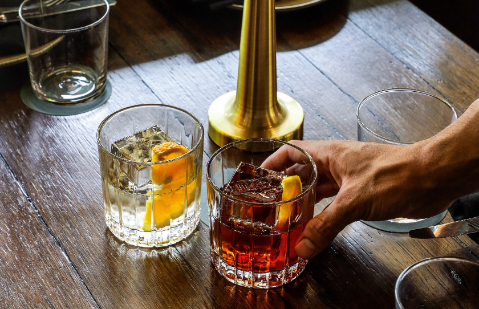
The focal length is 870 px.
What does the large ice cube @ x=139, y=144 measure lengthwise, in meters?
0.046

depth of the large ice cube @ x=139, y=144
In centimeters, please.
71.1

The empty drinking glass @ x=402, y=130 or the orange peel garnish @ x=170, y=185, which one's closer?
orange peel garnish

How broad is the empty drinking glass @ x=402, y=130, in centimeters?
9.2

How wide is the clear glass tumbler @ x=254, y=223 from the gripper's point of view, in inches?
3.1

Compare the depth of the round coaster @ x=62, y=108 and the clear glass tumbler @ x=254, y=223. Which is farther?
round coaster

